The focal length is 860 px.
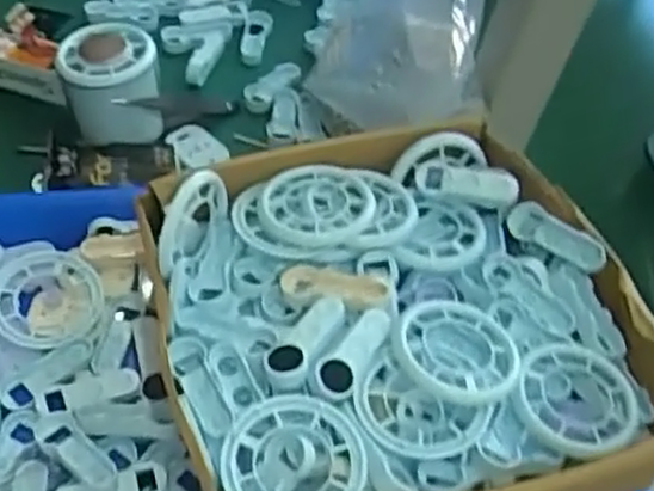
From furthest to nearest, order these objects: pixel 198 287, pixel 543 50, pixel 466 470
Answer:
pixel 543 50
pixel 198 287
pixel 466 470

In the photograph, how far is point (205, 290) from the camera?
1.321 feet

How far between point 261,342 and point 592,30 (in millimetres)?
590

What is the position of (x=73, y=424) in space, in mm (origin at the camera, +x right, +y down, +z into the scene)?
(-120, 85, 397)

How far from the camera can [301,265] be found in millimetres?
406

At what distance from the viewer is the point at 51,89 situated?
0.529 m

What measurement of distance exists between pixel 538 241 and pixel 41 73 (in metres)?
0.314

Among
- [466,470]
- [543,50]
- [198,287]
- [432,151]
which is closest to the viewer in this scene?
[466,470]

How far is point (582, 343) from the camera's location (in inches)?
15.81

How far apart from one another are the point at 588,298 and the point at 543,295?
21 mm

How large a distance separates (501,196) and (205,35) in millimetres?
274

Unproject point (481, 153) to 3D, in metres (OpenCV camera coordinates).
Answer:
(0.080, -0.048, 0.451)

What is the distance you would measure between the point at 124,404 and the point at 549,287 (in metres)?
0.212

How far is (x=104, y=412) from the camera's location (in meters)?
0.400

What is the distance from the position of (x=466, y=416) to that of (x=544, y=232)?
11.4cm

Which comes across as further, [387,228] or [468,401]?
[387,228]

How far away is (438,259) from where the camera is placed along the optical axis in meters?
0.411

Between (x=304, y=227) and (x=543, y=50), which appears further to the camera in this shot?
(x=543, y=50)

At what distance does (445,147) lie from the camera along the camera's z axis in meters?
0.448

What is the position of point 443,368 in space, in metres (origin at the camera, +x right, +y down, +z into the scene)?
(0.049, 0.052, 0.366)

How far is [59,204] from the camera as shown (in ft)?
1.544

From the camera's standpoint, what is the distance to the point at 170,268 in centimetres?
39.0
